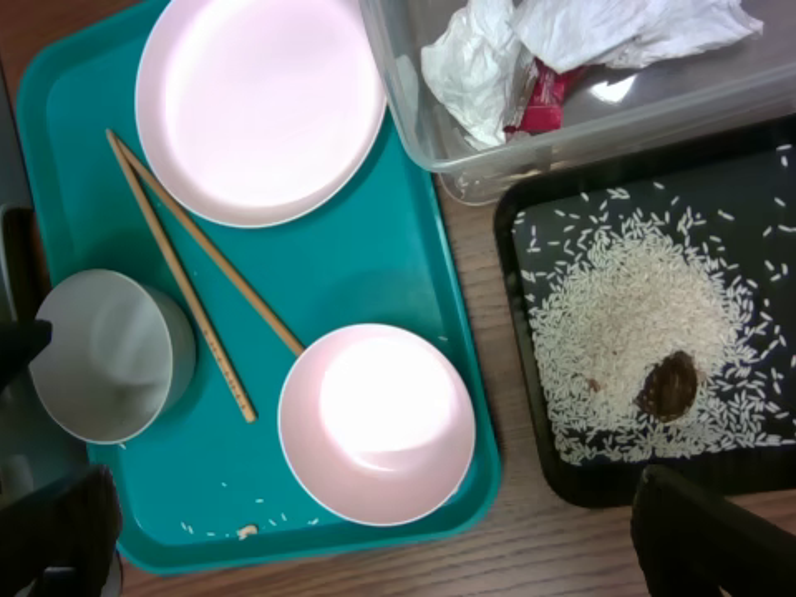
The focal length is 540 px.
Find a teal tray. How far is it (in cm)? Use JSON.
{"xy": [354, 266], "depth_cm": 36.5}
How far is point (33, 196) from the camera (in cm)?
41.7
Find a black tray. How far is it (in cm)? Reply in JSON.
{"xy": [722, 171], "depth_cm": 30.5}
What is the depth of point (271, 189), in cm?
37.3
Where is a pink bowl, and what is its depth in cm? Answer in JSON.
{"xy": [375, 412], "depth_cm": 35.3}
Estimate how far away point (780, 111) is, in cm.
28.6
